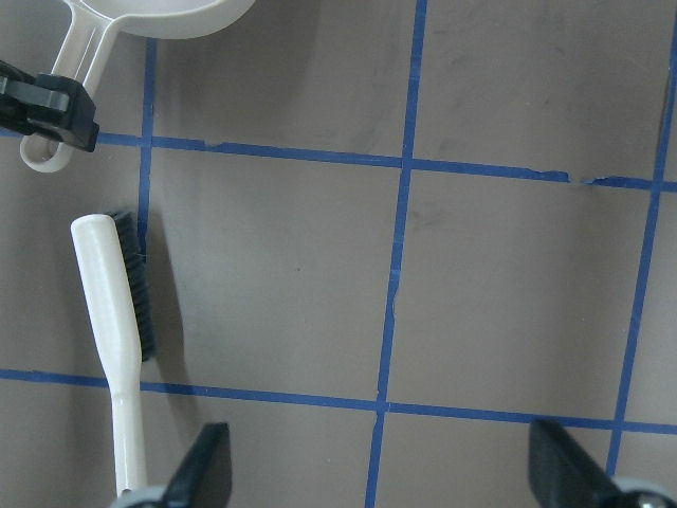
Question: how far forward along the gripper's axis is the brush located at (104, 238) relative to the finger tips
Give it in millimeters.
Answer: ~257 millimeters

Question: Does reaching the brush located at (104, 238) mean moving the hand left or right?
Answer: left

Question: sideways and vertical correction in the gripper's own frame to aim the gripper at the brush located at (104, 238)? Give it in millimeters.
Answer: left 213 millimeters; up 45 millimeters

